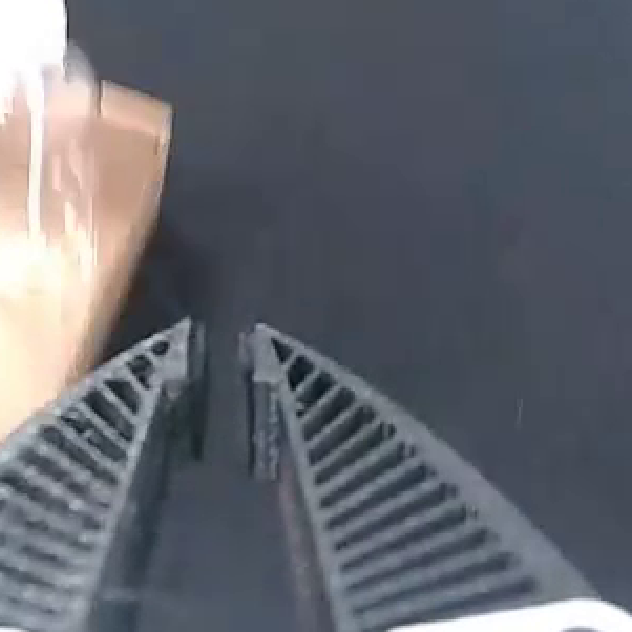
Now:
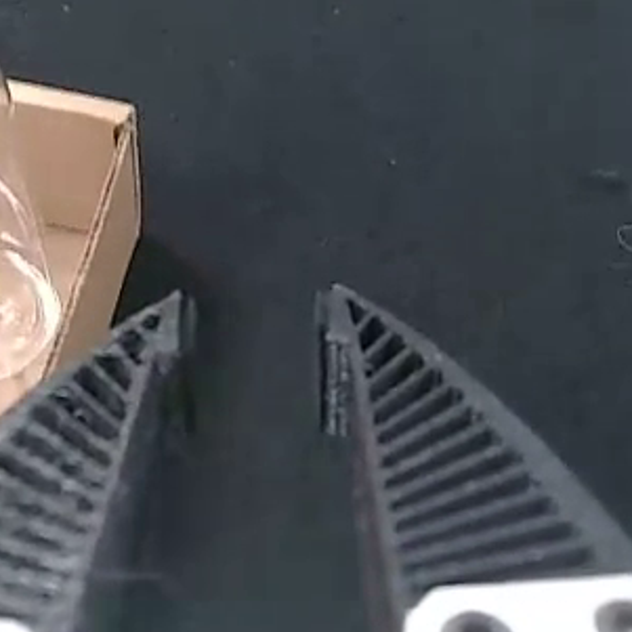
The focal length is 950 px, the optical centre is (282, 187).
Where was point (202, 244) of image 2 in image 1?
[198, 226]
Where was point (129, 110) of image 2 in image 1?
[168, 128]
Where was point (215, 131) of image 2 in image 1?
[218, 142]
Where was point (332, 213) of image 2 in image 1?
[297, 217]
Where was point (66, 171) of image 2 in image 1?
[114, 161]
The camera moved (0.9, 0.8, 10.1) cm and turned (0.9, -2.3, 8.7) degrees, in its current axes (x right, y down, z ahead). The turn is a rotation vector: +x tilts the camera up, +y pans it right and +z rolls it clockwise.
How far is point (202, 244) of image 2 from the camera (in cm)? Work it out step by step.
Match in image 1: (198, 226)
Lens distortion: small
Without the rotation = (198, 226) rotated by (-0.9, 2.3, -8.7) degrees = (244, 250)
Disparity in x = 244 - 202 = 42 px
Pixels from centre = 244 - 282 = -38 px
Depth = (focal length * move right - pixels from centre * move ahead) / disparity = (950 * 0.9 - (-38) * 10.1) / 42 = (855 - (-383.8)) / 42 = 1238.8 / 42 = 29.5 cm
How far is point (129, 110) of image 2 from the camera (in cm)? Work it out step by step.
Match in image 1: (168, 128)
Lens distortion: small
Without the rotation = (168, 128) rotated by (-0.9, 2.3, -8.7) degrees = (200, 158)
Disparity in x = 200 - 129 = 71 px
Pixels from centre = 200 - 282 = -82 px
Depth = (focal length * move right - pixels from centre * move ahead) / disparity = (950 * 0.9 - (-82) * 10.1) / 71 = (855 - (-828.2)) / 71 = 1683.2 / 71 = 23.7 cm
